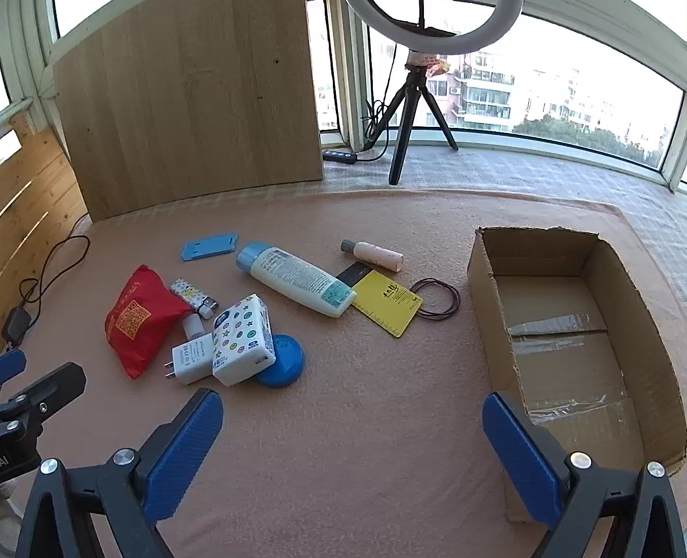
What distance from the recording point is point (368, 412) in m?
0.235

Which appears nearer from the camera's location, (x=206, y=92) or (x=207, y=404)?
(x=207, y=404)

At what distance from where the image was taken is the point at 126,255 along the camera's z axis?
42.6 centimetres

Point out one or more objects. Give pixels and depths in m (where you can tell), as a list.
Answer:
- tripod (420,77): 0.409 m
- small pink tube (375,254): 0.334 m
- blue disc (284,360): 0.260 m
- empty cardboard box (653,335)
- star-patterned tissue pack (243,337): 0.246 m
- patterned lighter (192,297): 0.327 m

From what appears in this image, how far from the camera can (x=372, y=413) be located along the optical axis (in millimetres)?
234

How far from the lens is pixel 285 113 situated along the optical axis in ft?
1.396

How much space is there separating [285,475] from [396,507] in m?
0.089

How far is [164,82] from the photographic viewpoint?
0.381 meters

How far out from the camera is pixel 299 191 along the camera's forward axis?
0.476 m

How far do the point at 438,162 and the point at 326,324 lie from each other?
1.241ft

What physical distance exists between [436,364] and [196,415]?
0.723 ft

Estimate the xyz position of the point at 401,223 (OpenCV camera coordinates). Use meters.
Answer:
(0.074, -0.071, 0.392)

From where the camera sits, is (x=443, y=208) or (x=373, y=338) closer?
(x=373, y=338)

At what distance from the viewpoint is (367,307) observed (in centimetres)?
30.5

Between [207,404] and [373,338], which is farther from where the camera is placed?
[373,338]

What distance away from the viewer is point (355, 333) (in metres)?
0.288

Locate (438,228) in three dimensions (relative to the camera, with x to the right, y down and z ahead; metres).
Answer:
(0.120, -0.066, 0.381)

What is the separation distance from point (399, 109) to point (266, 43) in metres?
0.277
